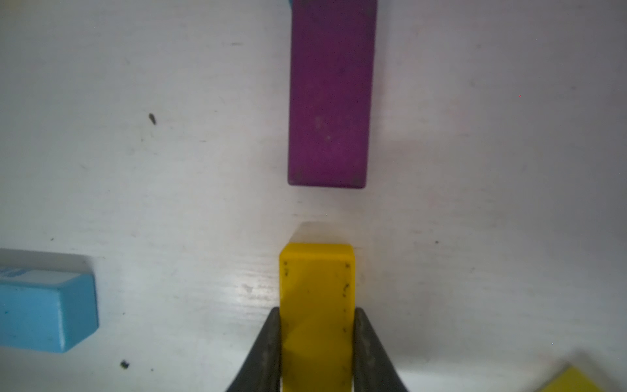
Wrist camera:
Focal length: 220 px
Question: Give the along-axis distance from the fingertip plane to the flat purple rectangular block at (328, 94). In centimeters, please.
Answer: 2.0 centimeters

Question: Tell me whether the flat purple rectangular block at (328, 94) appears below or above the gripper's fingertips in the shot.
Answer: above

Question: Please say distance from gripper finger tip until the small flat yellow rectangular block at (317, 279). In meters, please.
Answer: 0.027 meters

